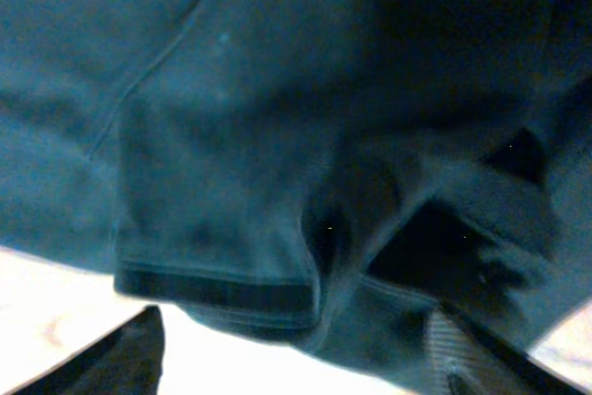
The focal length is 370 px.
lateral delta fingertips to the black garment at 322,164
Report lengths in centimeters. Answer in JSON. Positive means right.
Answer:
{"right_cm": 1.0}
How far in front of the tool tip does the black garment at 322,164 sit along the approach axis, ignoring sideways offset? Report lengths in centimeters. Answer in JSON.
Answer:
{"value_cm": 6.1}
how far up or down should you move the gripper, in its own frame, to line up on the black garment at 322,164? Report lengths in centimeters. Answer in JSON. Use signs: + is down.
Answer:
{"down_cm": -2.6}
